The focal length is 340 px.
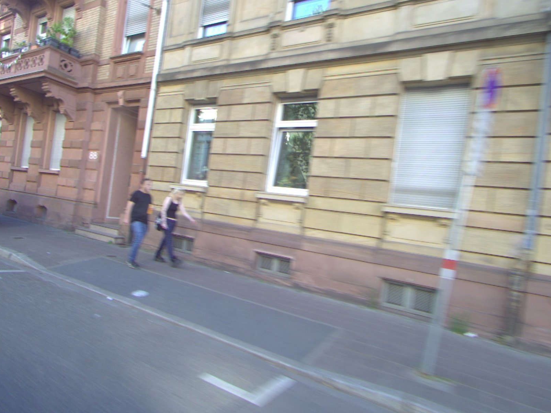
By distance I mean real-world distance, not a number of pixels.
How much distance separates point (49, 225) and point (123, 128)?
4041mm

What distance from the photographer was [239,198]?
7711 mm

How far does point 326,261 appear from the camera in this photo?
21.3ft

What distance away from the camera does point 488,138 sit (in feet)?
12.2

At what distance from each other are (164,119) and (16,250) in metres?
4.59

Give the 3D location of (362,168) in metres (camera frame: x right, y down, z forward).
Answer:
(1.61, -0.68, 6.36)

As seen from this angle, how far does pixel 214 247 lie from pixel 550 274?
6106 mm

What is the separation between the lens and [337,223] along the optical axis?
21.3 ft

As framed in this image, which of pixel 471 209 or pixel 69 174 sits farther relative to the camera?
pixel 69 174

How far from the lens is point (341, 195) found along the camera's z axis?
6532mm

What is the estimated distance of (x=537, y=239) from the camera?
488cm

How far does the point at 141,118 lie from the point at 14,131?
7.40 metres

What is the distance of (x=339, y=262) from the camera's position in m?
6.38

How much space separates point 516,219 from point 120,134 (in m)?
10.8

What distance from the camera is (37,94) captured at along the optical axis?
12.1 metres

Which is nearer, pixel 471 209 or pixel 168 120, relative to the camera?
pixel 471 209

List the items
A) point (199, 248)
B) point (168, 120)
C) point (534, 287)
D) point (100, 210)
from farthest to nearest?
1. point (100, 210)
2. point (168, 120)
3. point (199, 248)
4. point (534, 287)

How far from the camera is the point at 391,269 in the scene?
5.92 m

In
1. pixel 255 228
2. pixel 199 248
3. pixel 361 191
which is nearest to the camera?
pixel 361 191

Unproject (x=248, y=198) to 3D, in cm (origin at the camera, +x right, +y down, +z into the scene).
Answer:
(-62, -17, 760)

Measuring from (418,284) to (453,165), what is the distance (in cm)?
205

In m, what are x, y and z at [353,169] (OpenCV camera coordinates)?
(1.46, -0.66, 6.46)

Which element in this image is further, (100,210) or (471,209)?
(100,210)
